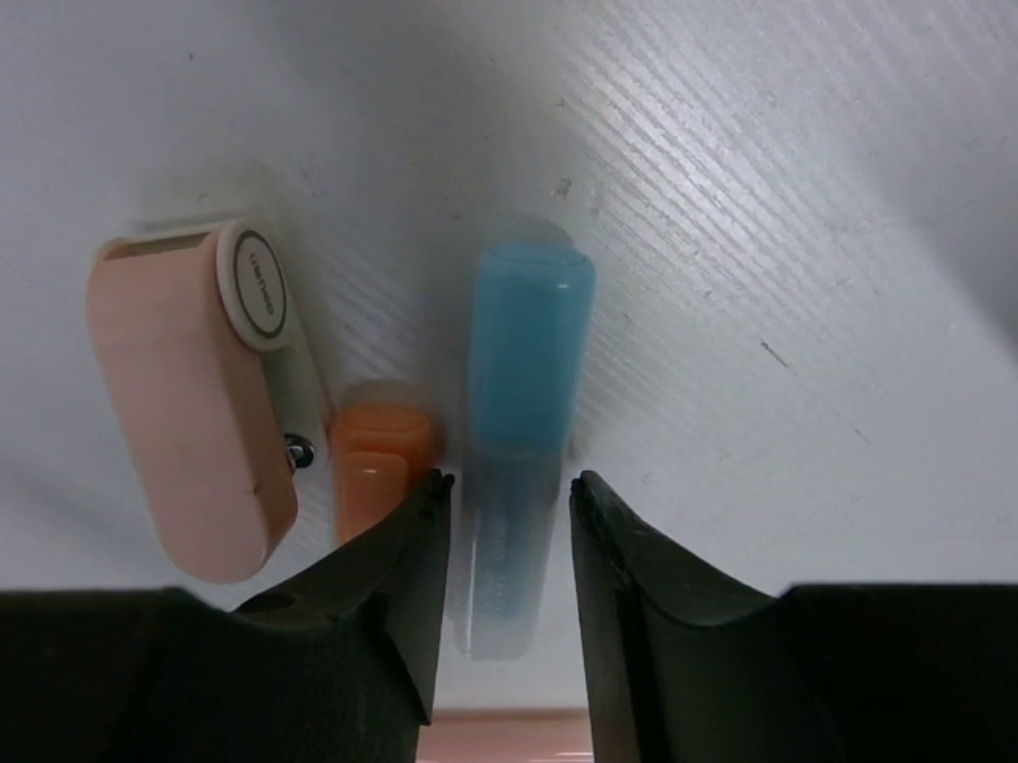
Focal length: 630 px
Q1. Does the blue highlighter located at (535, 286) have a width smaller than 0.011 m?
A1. No

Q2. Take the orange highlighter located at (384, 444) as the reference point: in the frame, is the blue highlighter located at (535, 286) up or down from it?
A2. Up

